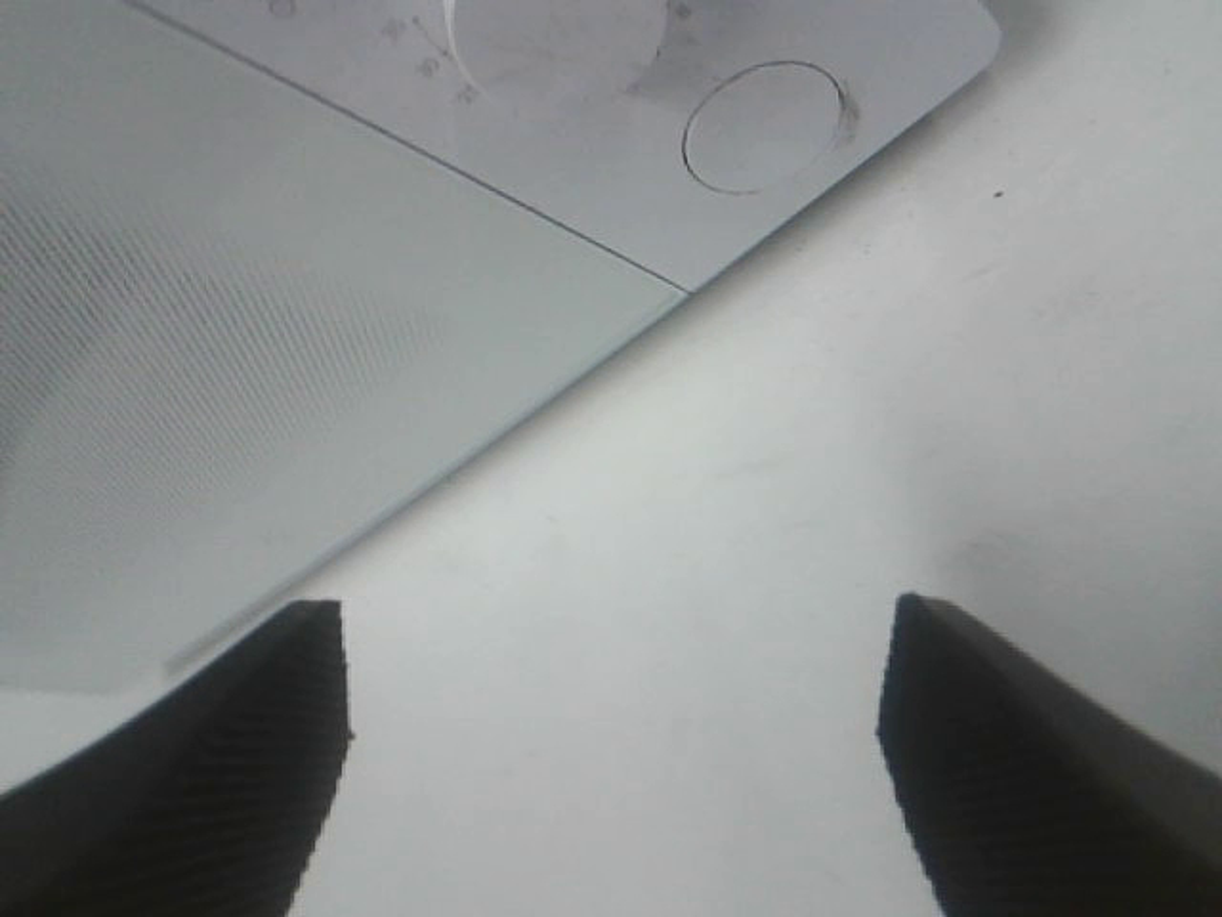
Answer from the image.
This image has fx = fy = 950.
Is the round door button's width bigger than 0.08 m?
(a) No
(b) Yes
a
